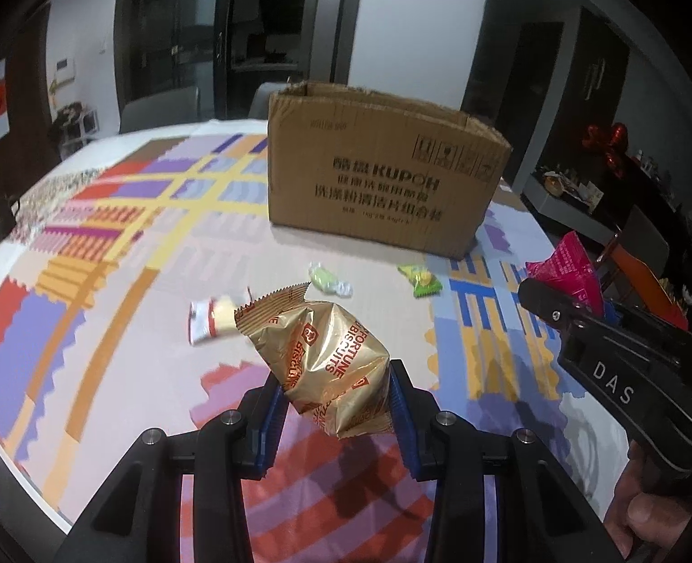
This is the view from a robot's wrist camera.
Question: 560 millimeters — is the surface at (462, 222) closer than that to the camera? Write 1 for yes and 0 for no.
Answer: 1

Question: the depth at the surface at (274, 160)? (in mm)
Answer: 249

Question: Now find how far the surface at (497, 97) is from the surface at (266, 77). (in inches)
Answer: 111

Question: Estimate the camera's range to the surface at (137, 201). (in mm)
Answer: 334

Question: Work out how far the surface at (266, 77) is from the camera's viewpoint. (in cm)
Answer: 257

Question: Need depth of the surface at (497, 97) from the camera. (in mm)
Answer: 2492

